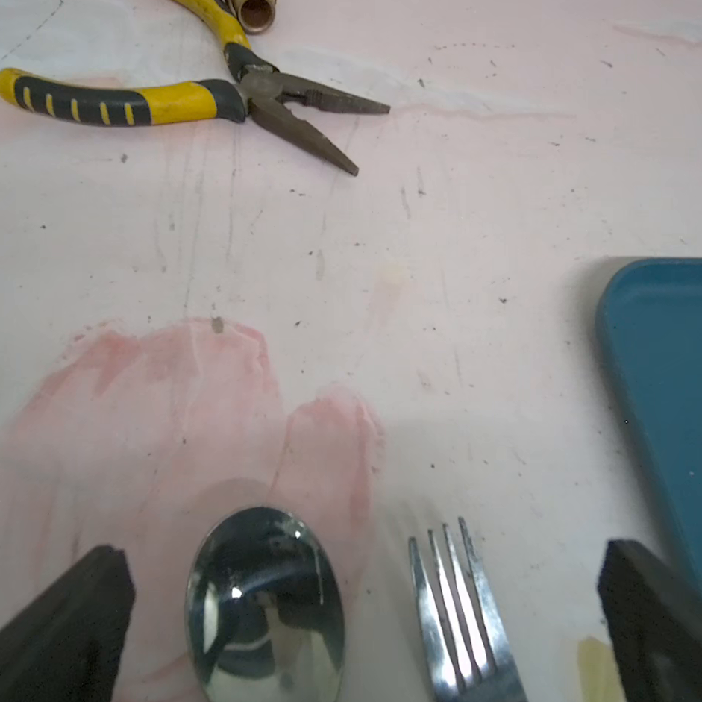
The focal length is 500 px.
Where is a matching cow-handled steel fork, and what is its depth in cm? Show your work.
Location: (481, 701)
Endpoints: (425, 653), (503, 629)
Span in the image = √((503 − 425)² + (653 − 629)²) = 82 px
True span ≈ 2.2 cm
Depth = focal length × true span ÷ span in the image = 500 × 2.2 ÷ 82 = 13.4 cm
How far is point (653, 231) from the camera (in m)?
0.23
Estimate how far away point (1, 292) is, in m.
0.17
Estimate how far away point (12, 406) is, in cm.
15.0
